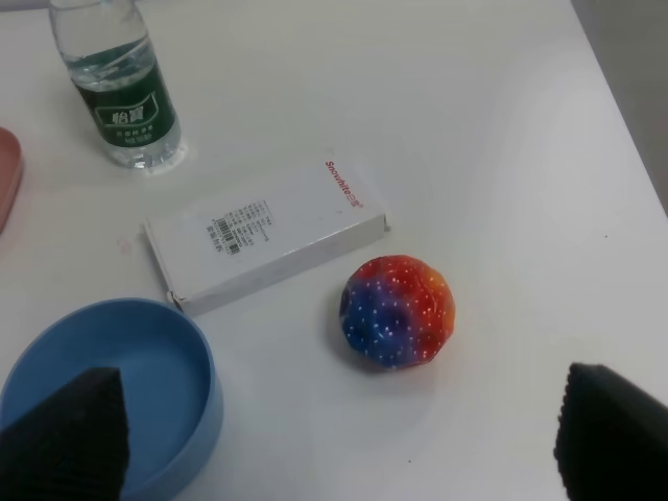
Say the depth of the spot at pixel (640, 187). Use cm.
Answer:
Looks like 48.2 cm.
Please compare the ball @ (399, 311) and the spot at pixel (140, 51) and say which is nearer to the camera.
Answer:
The ball @ (399, 311), by the look of it.
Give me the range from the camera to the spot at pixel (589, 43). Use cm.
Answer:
The depth is 59.0 cm.
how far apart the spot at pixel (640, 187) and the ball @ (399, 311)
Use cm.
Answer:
Straight line: 24.6 cm.
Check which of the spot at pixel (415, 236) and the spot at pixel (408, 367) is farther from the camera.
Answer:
The spot at pixel (415, 236) is the more distant one.
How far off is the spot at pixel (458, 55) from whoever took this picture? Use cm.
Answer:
Estimated at 58.8 cm.
